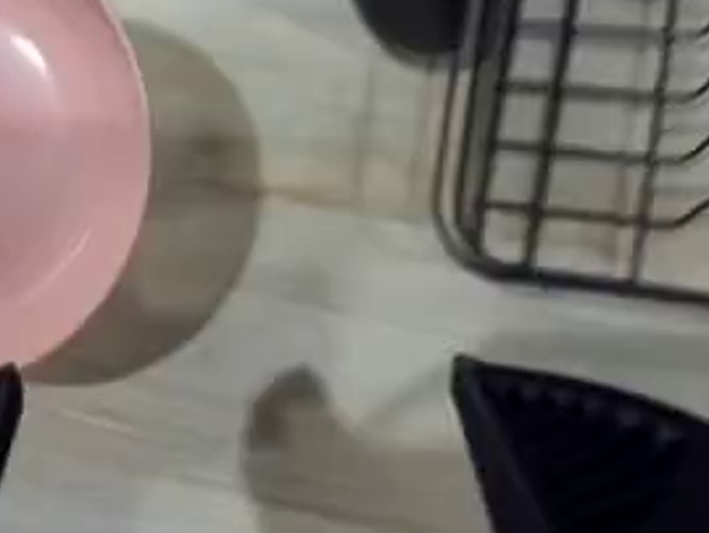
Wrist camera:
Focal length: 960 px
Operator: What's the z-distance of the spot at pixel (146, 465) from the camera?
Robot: 43.5 cm
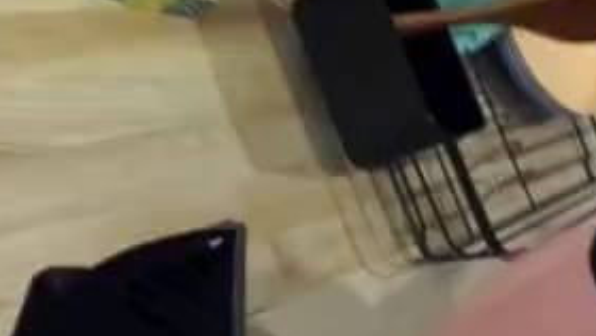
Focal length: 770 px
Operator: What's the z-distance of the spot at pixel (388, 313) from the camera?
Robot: 61.7 cm
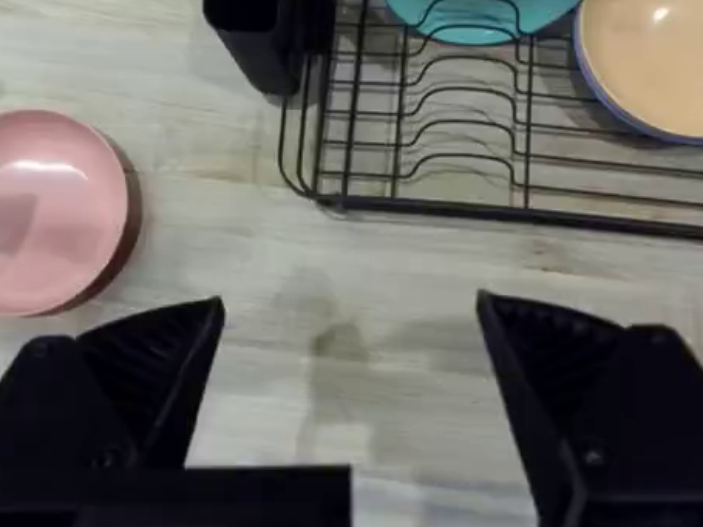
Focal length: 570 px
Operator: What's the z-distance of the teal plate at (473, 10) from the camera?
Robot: 48.2 cm
